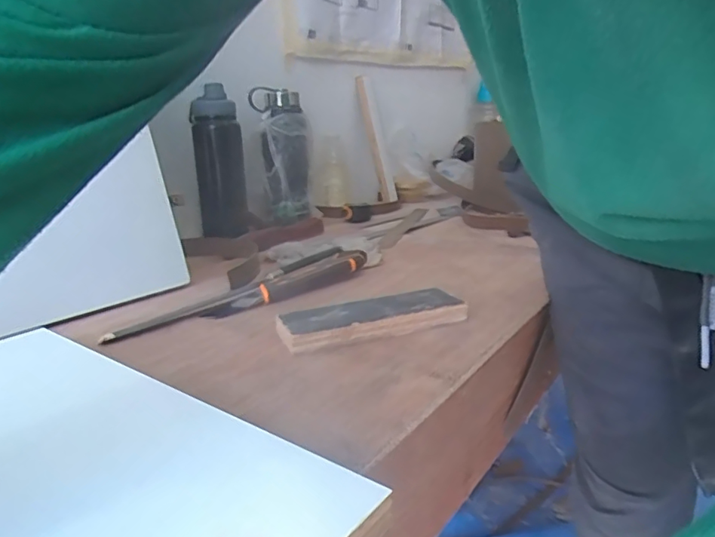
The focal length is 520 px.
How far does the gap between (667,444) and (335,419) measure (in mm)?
421

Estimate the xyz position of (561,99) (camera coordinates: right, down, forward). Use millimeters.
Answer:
(92, -77, 234)

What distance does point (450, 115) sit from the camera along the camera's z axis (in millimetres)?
1544

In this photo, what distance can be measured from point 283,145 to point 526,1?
74.3 cm

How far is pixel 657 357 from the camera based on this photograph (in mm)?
494

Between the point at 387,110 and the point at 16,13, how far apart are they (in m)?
1.161

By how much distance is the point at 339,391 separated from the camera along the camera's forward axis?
387 millimetres

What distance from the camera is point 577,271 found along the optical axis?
509mm

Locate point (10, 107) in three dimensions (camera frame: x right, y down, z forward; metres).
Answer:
(-0.130, -0.060, 0.193)

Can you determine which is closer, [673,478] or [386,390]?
[386,390]

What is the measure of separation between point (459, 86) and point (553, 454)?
106.8 cm

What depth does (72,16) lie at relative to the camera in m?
0.189

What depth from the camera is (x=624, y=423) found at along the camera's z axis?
0.558 meters

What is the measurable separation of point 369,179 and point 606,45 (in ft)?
3.615

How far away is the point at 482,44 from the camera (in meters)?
0.291

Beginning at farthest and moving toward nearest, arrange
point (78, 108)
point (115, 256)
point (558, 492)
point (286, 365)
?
point (558, 492)
point (115, 256)
point (286, 365)
point (78, 108)

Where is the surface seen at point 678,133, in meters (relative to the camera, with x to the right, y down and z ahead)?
(0.127, -0.053, 0.204)

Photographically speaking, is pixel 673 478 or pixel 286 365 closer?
pixel 286 365

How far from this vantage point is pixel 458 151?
5.173 ft

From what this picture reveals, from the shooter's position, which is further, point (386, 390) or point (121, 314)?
point (121, 314)

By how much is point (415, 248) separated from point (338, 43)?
572 mm

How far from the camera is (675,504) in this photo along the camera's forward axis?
1.976ft

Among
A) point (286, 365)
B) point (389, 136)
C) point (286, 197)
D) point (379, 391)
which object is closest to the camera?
point (379, 391)
